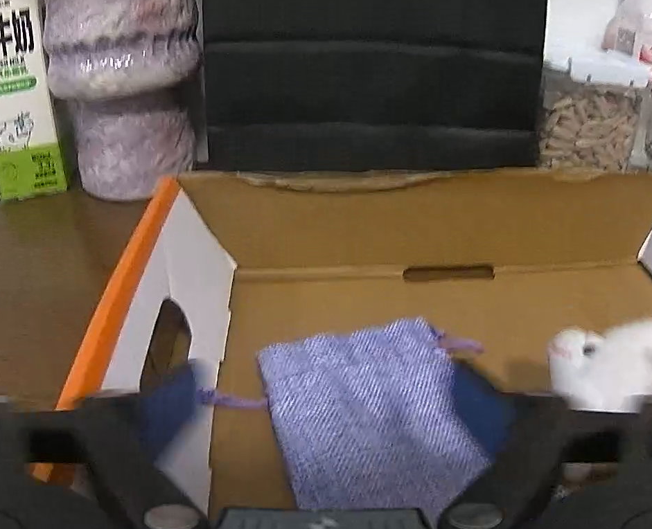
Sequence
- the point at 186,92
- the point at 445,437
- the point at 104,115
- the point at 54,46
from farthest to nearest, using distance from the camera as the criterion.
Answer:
the point at 186,92
the point at 104,115
the point at 54,46
the point at 445,437

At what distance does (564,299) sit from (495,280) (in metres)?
0.047

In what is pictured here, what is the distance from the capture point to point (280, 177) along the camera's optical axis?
0.941 feet

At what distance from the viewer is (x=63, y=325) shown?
281 millimetres

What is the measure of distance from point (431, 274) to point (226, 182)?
138mm

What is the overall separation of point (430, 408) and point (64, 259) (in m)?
0.273

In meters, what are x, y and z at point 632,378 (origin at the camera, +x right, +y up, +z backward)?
(0.119, -0.046, -0.174)

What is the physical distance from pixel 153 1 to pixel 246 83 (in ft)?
0.321

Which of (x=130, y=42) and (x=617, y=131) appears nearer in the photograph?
(x=130, y=42)

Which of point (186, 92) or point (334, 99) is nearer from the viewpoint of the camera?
point (334, 99)

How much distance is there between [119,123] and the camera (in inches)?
15.15

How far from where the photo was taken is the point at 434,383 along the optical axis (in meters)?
0.234

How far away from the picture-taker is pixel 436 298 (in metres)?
0.302

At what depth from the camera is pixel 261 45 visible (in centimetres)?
35.2

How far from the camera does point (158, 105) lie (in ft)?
1.295

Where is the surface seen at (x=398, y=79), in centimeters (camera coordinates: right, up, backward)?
(5.4, 13.7, -36.6)

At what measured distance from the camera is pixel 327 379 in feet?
0.767

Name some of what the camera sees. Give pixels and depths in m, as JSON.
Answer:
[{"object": "plush", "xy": [621, 365], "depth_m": 0.179}, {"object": "open cardboard box", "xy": [441, 227], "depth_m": 0.307}, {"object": "purple drawstring pouch", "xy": [371, 428], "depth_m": 0.213}, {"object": "milk carton", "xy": [14, 82], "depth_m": 0.374}]
